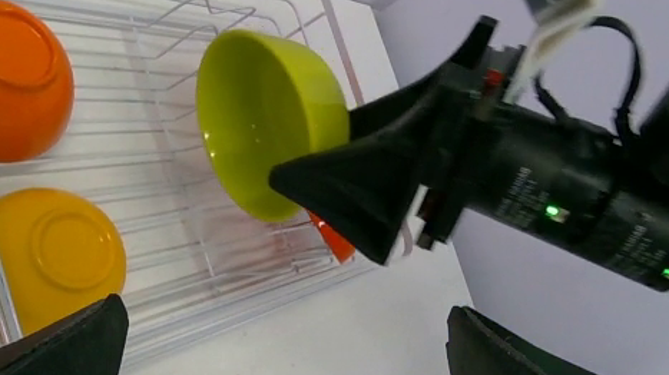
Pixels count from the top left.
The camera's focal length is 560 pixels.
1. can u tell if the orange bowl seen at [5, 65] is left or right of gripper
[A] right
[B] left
[B]
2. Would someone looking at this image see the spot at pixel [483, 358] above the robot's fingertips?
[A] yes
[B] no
[B]
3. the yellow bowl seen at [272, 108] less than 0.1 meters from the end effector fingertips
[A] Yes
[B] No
[B]
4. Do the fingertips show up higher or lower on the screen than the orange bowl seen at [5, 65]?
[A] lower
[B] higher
[A]
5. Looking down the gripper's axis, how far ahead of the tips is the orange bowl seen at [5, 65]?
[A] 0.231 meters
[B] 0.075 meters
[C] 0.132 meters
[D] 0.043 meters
[A]
